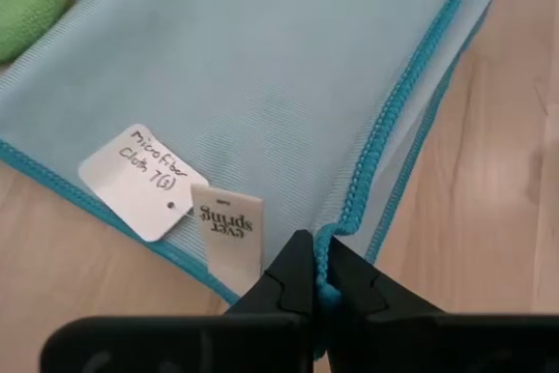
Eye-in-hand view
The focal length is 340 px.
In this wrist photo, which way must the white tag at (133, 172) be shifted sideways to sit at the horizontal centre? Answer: Right
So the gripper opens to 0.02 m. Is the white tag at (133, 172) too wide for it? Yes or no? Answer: Yes
